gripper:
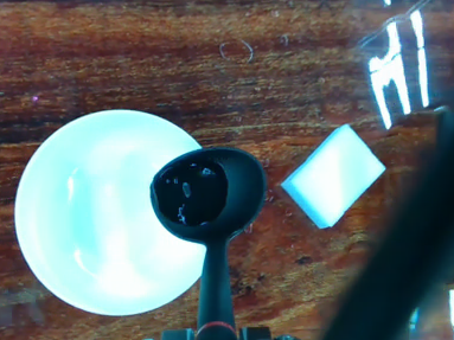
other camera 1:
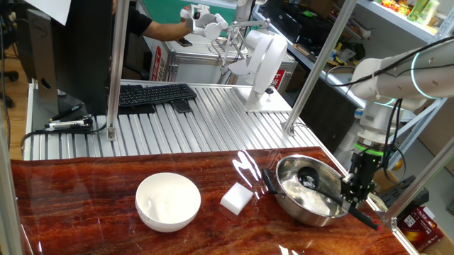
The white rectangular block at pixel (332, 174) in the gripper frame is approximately 74 millimeters in width.
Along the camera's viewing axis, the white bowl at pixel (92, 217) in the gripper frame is 539 millimeters out.
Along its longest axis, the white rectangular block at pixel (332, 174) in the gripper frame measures 107 millimeters.
